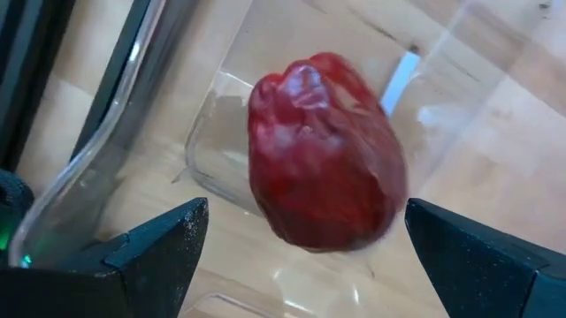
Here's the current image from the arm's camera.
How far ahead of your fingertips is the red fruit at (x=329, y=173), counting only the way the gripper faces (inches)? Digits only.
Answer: 0.3
